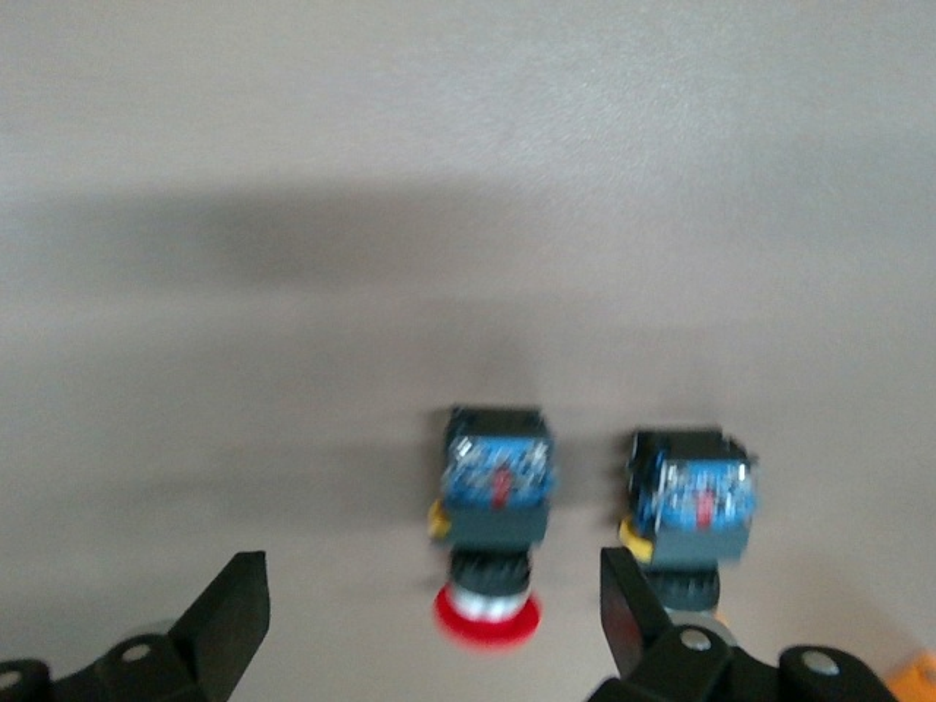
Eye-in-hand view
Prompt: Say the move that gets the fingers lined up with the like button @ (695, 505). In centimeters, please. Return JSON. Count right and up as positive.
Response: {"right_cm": 8.4, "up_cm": 0.8}

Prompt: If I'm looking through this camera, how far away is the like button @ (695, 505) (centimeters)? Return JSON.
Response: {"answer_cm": 18.3}

